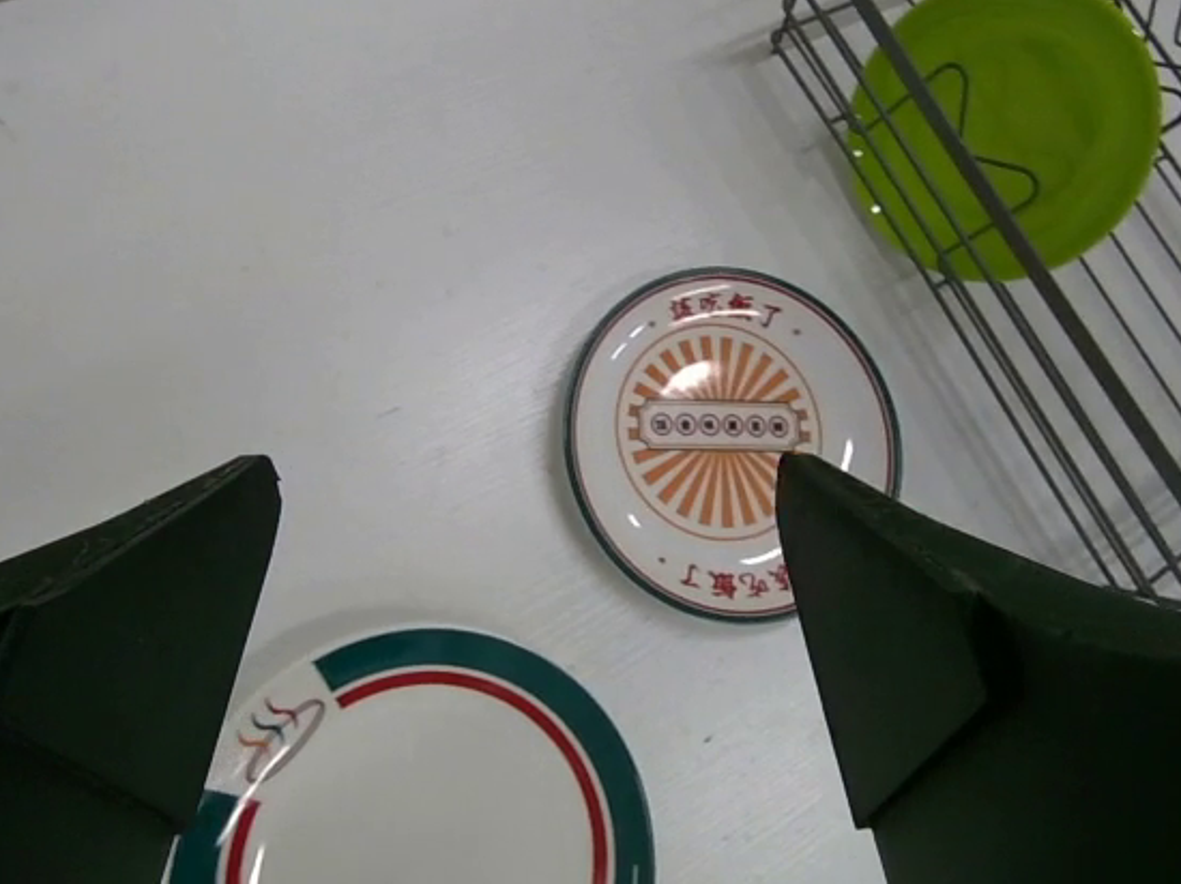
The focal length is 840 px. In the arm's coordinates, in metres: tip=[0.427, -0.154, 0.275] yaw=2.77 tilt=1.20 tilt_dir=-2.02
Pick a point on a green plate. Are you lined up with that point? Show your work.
Green plate: pixel (1036, 67)
Going straight down, the gripper lands at: (443, 580)
Gap right in the image ≈ 0.265 m
Gap up in the image ≈ 0.229 m
Image right, in the arm's axes = (cos(yaw), sin(yaw)) = (cos(2.77), sin(2.77)) = (-0.932, 0.363)
Image up, in the arm's axes = (-sin(yaw), cos(yaw)) = (-0.363, -0.932)
Move = gap right * image right + gap up * image up = 0.265 * (-0.932, 0.363) + 0.229 * (-0.363, -0.932) = (-0.330, -0.117) m
Target = tip + move = (0.427, -0.154) + (-0.330, -0.117) = (0.097, -0.271) m
Length of the move = sqrt((-0.330)^2 + (-0.117)^2) = 0.350 m
Lined up (within 0.02 m)? 0.350 >= 0.02, so no
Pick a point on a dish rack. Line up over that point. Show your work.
Dish rack: pixel (1102, 357)
Going straight down, the gripper lands at: (443, 580)
Gap right in the image ≈ 0.279 m
Gap up in the image ≈ 0.088 m
Image right, in the arm's axes = (cos(yaw), sin(yaw)) = (cos(2.77), sin(2.77)) = (-0.932, 0.363)
Image up, in the arm's axes = (-sin(yaw), cos(yaw)) = (-0.363, -0.932)
Move = gap right * image right + gap up * image up = 0.279 * (-0.932, 0.363) + 0.088 * (-0.363, -0.932) = (-0.292, 0.019) m
Target = tip + move = (0.427, -0.154) + (-0.292, 0.019) = (0.135, -0.135) m
Length of the move = sqrt((-0.292)^2 + 0.019^2) = 0.293 m
Already lined up (within 0.02 m)? 0.293 >= 0.02, so no
